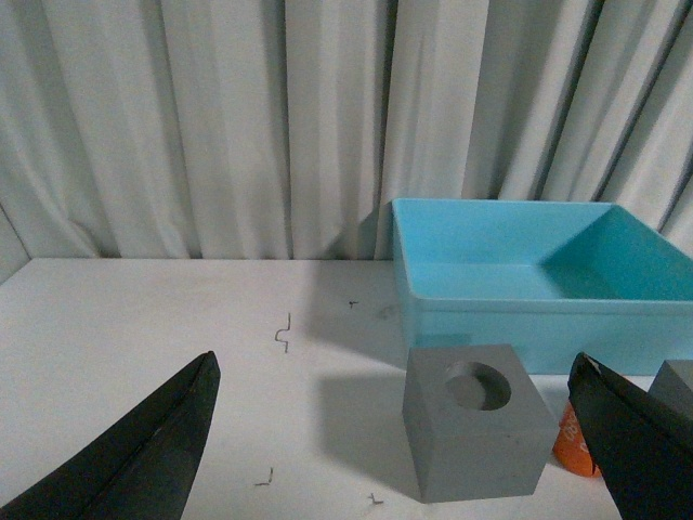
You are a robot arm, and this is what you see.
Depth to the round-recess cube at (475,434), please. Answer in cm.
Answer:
~29.0 centimeters
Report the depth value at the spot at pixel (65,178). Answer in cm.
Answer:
~58.2 centimeters
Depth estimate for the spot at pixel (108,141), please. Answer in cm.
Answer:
~53.5 centimeters
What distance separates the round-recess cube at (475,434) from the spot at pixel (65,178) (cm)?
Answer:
~60.0 centimeters
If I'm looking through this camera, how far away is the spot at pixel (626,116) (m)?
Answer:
~0.530 meters
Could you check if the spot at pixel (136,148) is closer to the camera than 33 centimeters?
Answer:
No
